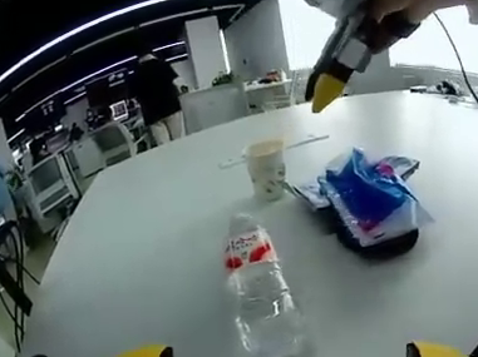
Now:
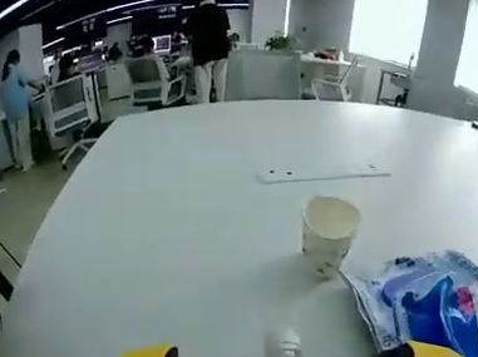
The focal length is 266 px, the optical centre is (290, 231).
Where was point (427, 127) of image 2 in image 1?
[368, 102]
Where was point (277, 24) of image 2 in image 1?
[219, 64]
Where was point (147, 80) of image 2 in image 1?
[114, 146]
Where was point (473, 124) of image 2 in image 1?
[412, 89]
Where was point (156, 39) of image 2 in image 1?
[112, 106]
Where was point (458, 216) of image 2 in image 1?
[390, 144]
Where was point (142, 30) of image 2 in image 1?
[97, 102]
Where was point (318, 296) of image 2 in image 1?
[271, 209]
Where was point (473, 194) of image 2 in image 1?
[405, 130]
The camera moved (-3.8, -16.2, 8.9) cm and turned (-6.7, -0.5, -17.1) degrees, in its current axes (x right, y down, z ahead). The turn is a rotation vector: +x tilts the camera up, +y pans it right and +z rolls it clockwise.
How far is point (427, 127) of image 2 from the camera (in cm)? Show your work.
In image 1: (368, 102)
Lens distortion: too large to triangulate
Estimated depth ≈ 93.0 cm
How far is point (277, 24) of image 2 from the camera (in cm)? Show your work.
In image 1: (219, 64)
Lens distortion: too large to triangulate
Estimated depth ≈ 427.3 cm
